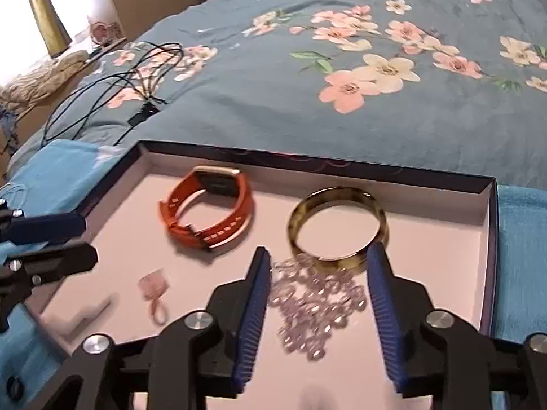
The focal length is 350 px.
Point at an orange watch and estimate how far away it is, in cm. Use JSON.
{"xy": [219, 181], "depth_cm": 24.8}
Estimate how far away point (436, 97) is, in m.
0.425
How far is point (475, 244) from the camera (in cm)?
18.8
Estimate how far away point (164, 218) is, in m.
0.229
